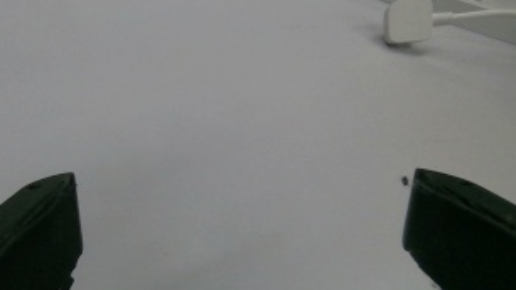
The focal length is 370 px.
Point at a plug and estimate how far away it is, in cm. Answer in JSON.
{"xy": [408, 12], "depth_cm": 31.7}
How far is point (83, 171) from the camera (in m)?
0.197
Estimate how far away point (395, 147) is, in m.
0.239
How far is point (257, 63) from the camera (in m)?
0.287
